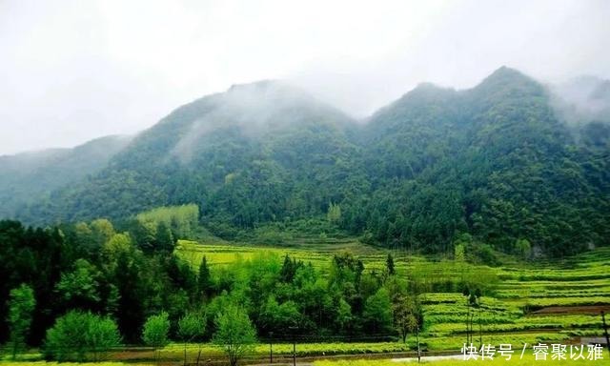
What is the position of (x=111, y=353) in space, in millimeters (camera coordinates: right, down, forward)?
(-22475, 19812, 55188)

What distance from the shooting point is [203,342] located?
62.7 m

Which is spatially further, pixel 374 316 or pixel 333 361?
pixel 374 316

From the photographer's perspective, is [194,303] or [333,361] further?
[194,303]

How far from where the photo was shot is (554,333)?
62.1 metres

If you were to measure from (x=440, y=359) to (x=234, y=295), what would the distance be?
105ft

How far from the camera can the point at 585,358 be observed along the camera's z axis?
115ft

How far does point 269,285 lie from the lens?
73688 millimetres

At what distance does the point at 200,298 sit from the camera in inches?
2904

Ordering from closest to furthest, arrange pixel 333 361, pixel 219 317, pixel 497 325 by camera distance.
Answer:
pixel 333 361 → pixel 219 317 → pixel 497 325

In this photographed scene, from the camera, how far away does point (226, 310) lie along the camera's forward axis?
5944 cm

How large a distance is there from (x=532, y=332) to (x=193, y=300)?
4861 cm

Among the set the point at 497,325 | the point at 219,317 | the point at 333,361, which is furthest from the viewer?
the point at 497,325

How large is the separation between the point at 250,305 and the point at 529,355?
126 feet

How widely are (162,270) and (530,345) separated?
54892mm

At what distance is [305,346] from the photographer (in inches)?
2362

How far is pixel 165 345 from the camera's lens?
58375mm

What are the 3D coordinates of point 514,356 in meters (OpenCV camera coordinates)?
(19.04, 15.83, 43.12)

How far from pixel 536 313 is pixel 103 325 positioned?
61.7 metres

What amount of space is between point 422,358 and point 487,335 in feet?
53.9

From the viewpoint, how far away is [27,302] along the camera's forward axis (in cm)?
5369

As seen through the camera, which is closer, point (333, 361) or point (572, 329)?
point (333, 361)

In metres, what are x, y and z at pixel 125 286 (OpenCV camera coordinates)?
(-24.90, 14.33, 65.69)
